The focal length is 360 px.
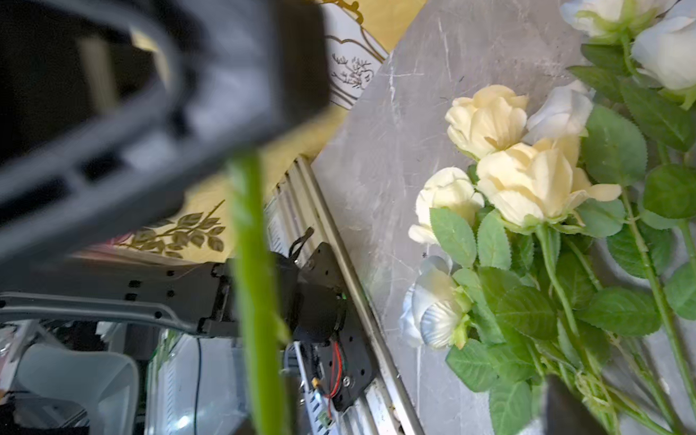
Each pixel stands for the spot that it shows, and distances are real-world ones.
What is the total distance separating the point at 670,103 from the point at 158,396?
3.115 ft

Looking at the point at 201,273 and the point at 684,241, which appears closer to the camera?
the point at 684,241

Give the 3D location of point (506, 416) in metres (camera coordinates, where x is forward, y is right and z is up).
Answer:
(0.268, 0.124, -0.143)

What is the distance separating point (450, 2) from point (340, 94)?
0.750ft

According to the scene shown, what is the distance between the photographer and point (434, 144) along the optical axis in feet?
1.40

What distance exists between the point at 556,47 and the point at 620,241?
206 millimetres

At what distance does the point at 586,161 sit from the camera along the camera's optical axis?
0.24 meters

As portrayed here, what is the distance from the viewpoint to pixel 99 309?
1.178 feet

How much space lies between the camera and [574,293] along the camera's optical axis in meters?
0.23

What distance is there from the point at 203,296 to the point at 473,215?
264mm

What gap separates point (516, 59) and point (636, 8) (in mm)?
134

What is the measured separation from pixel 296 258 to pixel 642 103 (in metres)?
0.48

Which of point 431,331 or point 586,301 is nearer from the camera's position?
point 586,301

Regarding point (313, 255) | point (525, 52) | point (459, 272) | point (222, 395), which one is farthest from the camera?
point (222, 395)

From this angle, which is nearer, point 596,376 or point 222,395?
point 596,376

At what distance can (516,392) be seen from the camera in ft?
0.85

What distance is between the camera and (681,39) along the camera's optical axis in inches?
7.34

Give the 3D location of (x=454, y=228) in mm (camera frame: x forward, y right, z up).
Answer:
(293, 92, -9)

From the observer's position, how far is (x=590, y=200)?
9.12 inches

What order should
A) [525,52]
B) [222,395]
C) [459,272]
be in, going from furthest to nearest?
1. [222,395]
2. [525,52]
3. [459,272]

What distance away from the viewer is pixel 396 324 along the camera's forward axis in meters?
0.39

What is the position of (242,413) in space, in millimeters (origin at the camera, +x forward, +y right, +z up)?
(577, -145, -262)

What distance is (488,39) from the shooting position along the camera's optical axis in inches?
15.97
